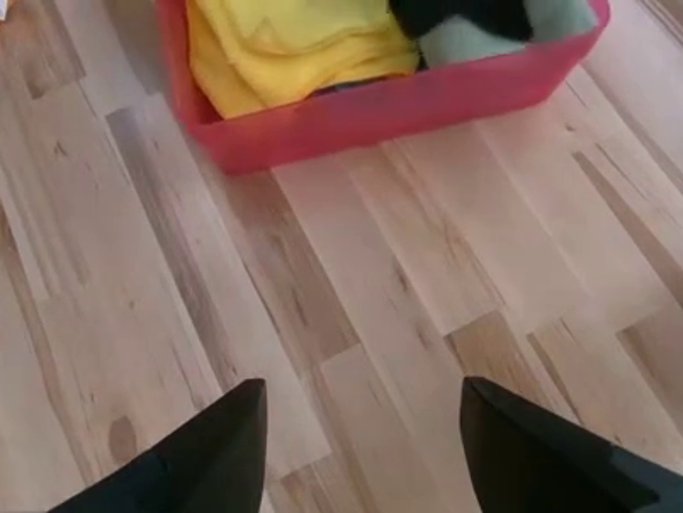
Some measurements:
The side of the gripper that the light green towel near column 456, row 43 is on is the right.
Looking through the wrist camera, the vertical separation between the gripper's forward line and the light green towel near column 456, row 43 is 87 mm up.
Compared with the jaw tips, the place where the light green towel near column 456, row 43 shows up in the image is higher.
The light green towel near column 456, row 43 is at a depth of 306 mm.
